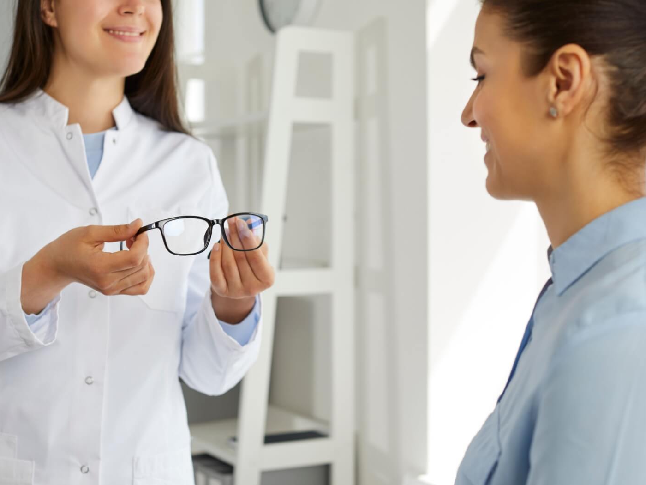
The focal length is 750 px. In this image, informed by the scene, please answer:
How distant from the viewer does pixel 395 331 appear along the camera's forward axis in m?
2.20

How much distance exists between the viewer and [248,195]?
10.6 ft

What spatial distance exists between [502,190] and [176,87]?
2.64 feet

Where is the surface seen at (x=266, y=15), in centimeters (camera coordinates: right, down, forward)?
(-22, -88, 289)

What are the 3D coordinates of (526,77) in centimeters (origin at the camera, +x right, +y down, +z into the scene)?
(22, -18, 79)

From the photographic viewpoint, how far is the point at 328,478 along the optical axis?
7.89 ft

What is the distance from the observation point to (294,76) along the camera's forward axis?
7.39 ft

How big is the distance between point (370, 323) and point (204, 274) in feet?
3.75

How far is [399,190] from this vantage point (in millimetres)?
2232

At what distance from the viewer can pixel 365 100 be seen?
234cm

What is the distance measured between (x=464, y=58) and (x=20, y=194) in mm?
1342

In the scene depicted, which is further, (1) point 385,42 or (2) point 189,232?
(1) point 385,42

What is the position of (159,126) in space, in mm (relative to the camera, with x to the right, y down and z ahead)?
(-305, -216, 1400)

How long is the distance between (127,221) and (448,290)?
1.11 metres

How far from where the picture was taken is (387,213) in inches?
88.2

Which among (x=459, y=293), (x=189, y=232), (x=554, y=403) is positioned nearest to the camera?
(x=554, y=403)

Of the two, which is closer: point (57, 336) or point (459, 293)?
point (57, 336)

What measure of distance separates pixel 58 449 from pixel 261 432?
44.8 inches

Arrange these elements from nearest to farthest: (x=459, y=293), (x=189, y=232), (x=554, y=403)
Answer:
(x=554, y=403) < (x=189, y=232) < (x=459, y=293)

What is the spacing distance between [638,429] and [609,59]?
0.36 meters

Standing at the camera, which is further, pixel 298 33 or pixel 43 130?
pixel 298 33

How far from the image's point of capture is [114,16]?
1218 mm

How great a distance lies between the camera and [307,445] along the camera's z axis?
90.7 inches
